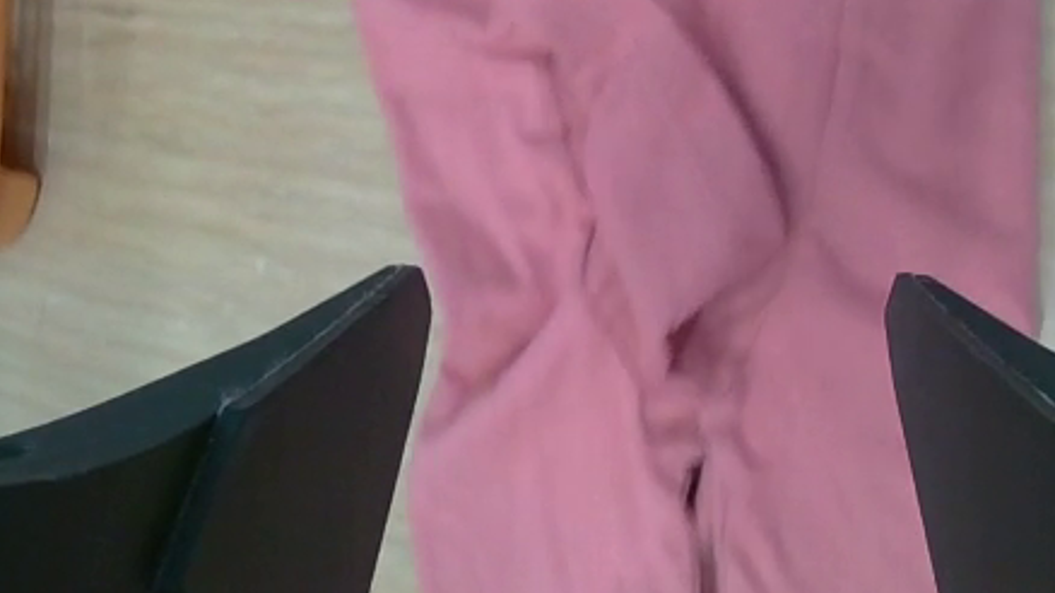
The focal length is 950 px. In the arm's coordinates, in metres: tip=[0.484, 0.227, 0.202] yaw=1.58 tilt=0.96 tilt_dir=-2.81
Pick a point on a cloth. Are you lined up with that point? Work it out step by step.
Cloth: at (704, 54)
Where the gripper would land if lowered straight down: (877, 239)
Offset right in the picture ~ -0.058 m
Offset up in the picture ~ 0.063 m
Picture right, in the arm's axes = (cos(yaw), sin(yaw)) = (cos(1.58), sin(1.58)) = (-0.009, 1.000)
Picture up, in the arm's axes = (-sin(yaw), cos(yaw)) = (-1.000, -0.009)
Move = offset right * picture right + offset up * picture up = -0.058 * (-0.009, 1.000) + 0.063 * (-1.000, -0.009) = (-0.062, -0.059) m
Target = tip + move = (0.484, 0.227) + (-0.062, -0.059) = (0.422, 0.168) m
Distance to move = sqrt((-0.062)**2 + (-0.059)**2) = 0.086 m
Lined up (within 0.02 m)? 0.086 >= 0.02, so no
